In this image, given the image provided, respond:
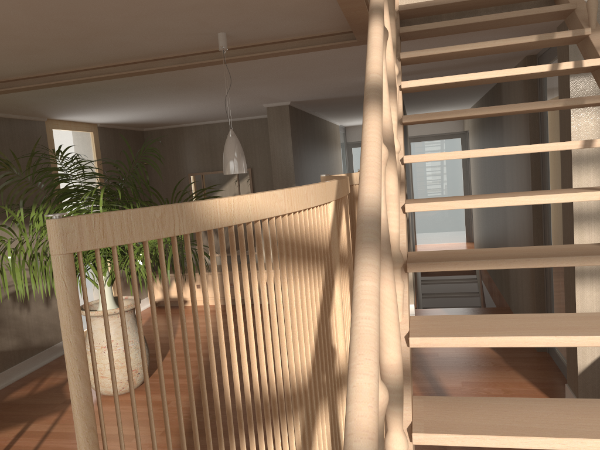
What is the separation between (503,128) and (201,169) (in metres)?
3.86

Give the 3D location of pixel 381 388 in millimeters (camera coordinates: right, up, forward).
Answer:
(113, -226, 716)

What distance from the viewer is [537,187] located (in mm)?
4158

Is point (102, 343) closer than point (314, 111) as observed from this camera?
Yes

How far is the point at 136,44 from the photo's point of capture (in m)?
3.04

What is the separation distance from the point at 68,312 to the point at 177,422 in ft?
10.5

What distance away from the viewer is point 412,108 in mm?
7509

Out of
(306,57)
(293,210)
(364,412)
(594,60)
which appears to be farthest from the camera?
(306,57)

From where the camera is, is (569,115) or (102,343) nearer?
(569,115)

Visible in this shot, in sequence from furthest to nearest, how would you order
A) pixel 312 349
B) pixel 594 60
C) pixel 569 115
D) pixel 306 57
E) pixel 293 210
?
pixel 306 57, pixel 569 115, pixel 594 60, pixel 312 349, pixel 293 210

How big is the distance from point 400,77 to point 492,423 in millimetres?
1705

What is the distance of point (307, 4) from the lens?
101 inches

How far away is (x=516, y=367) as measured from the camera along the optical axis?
4044mm

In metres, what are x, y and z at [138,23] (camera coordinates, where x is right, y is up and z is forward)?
(-0.82, 1.02, 2.64)

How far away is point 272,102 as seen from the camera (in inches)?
218

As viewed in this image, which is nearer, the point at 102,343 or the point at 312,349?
the point at 312,349

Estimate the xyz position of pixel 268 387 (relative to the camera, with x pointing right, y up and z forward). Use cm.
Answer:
(-25, -127, 407)

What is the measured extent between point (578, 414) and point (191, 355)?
13.5 ft

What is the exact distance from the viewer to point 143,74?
11.5 ft

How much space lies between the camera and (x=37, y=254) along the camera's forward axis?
12.1 ft

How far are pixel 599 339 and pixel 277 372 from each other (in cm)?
87

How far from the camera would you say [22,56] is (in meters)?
3.09

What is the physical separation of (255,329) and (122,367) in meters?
1.80
